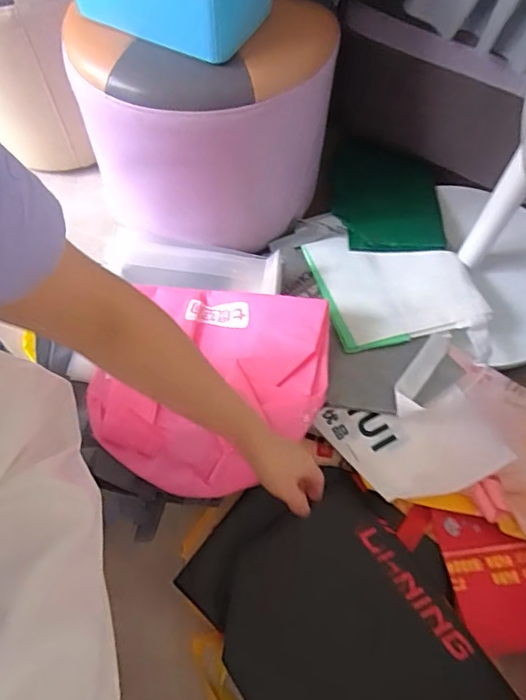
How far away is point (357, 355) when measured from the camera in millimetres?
747

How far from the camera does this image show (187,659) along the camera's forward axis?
26.25 inches

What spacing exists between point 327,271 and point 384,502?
33.5 centimetres

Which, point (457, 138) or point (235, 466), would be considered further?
point (457, 138)

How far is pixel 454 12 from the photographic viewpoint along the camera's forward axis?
0.67 meters

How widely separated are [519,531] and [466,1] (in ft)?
2.18

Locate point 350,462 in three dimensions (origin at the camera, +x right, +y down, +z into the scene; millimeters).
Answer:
(107, 135, 688)

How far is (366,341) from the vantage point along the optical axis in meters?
0.75

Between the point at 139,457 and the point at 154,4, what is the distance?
0.51 meters

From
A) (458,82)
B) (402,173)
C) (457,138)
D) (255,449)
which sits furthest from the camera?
(402,173)

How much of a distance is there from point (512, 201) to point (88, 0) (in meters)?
0.58

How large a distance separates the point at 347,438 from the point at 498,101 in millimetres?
526

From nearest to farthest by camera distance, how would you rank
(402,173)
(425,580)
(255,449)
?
1. (255,449)
2. (425,580)
3. (402,173)

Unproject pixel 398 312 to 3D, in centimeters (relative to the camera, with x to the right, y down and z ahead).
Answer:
(19.3, -5.8, 77.2)

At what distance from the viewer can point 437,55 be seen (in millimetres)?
742

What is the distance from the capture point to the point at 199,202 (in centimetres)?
73.6

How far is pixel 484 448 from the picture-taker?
2.281 ft

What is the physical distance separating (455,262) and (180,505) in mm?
528

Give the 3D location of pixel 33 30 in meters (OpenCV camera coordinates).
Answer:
(-0.333, -0.463, 0.709)

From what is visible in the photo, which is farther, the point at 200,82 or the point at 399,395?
the point at 399,395

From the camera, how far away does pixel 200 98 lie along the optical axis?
60.1 centimetres

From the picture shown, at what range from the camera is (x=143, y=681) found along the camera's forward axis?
0.69 m

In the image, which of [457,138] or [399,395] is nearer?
[399,395]
